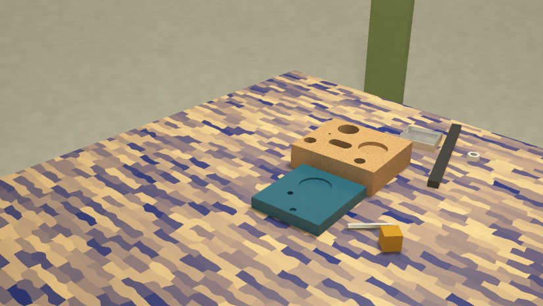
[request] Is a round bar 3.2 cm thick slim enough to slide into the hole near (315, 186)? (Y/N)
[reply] Y.
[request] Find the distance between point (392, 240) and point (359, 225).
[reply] 6.6 cm.
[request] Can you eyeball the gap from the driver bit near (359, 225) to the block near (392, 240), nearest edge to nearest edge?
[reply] 2.5 cm.
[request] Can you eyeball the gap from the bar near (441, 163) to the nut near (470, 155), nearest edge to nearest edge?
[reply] 2.8 cm.
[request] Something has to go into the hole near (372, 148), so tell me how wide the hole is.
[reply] 5.1 cm.
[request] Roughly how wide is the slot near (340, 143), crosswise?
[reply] 2.2 cm.
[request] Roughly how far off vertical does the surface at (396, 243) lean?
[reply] 0°.
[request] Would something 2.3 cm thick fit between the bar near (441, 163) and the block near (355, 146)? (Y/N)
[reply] Y.
